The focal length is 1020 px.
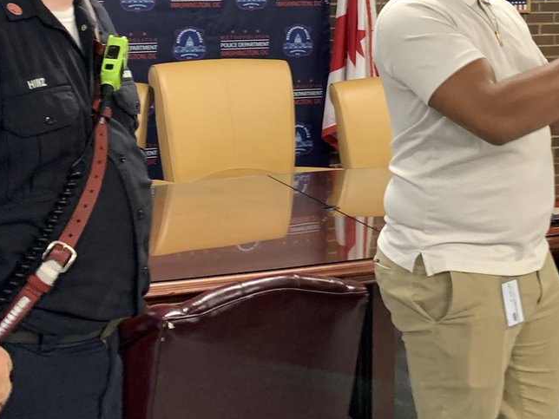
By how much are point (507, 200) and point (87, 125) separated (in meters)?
0.76

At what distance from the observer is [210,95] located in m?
3.91

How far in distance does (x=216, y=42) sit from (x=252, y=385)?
10.1ft

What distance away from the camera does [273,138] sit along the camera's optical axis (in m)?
4.01

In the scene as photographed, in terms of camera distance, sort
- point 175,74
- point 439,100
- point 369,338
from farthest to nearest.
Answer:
point 175,74 > point 369,338 > point 439,100

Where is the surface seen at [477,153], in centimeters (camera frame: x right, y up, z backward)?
(34, 10, -175)

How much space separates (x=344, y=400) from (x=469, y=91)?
3.06 ft

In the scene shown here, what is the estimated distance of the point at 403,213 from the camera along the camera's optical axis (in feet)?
6.04

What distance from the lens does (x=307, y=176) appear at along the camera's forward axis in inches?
145

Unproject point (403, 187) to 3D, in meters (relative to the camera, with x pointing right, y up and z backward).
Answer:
(0.22, 0.04, -1.84)

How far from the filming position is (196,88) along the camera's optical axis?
389 centimetres

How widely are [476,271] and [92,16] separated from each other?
78cm

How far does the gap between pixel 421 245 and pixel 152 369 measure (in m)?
0.62

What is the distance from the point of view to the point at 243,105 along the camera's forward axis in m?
3.97

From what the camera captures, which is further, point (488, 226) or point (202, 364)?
point (202, 364)

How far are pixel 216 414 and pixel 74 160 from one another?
0.95 metres

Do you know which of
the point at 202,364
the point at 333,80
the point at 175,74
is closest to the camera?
the point at 202,364

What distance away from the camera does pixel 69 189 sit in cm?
136

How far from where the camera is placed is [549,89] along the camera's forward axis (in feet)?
5.30

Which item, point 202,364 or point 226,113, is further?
point 226,113

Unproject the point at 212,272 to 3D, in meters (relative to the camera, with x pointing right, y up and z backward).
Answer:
(-0.16, -0.15, -2.45)

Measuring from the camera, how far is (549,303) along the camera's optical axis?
6.22 feet

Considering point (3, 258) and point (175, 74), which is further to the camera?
point (175, 74)
